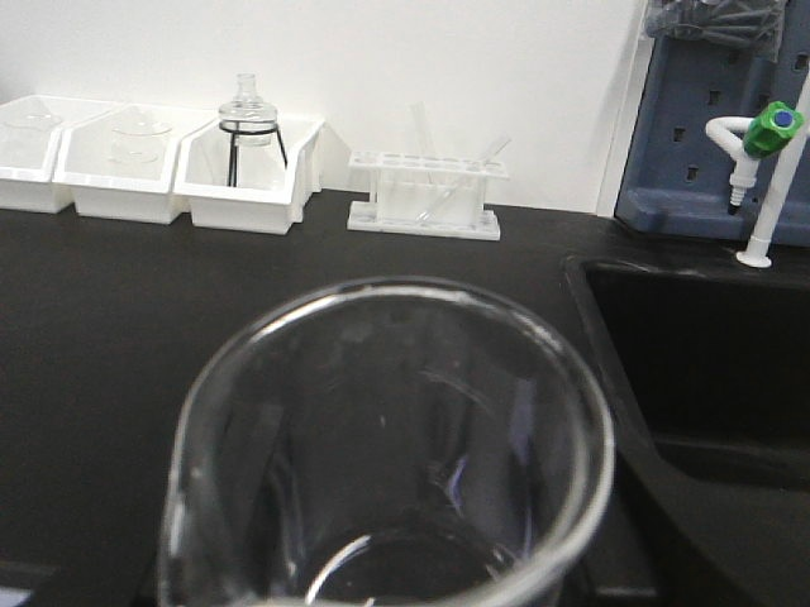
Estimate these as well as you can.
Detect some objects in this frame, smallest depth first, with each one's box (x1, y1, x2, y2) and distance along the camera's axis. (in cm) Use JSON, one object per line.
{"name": "white lab faucet", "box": [706, 73, 810, 268], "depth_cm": 73.6}
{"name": "white plastic bin", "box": [175, 115, 324, 234], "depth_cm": 81.6}
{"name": "black metal tripod", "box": [219, 121, 287, 187], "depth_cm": 84.2}
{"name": "clear glass flask", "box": [219, 73, 277, 147], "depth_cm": 85.0}
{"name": "black sink", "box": [567, 259, 810, 607], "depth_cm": 89.4}
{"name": "white plastic bin", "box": [54, 104, 216, 224], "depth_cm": 90.1}
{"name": "white plastic bin", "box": [0, 95, 118, 214], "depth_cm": 95.1}
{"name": "blue pegboard", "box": [616, 0, 810, 245], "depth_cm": 97.0}

